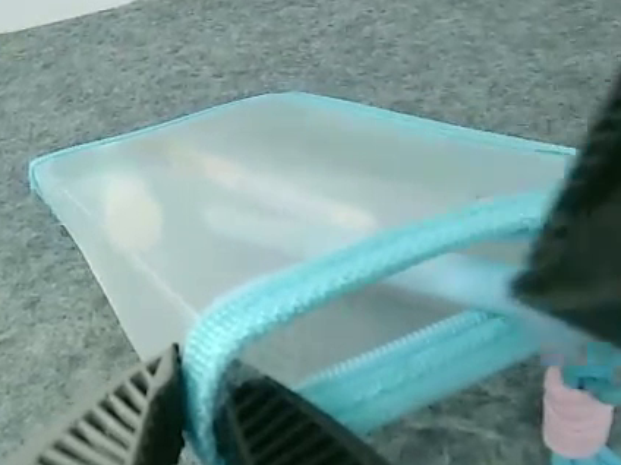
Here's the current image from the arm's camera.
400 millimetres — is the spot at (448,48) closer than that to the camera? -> Yes.
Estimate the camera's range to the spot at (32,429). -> Approx. 20.4 centimetres.
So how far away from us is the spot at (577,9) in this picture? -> Approx. 33.7 centimetres.
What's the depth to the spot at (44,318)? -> Approx. 23.5 centimetres.
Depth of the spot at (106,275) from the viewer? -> Approx. 24.3 centimetres.
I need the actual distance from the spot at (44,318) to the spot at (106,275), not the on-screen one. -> Approx. 2.7 centimetres.
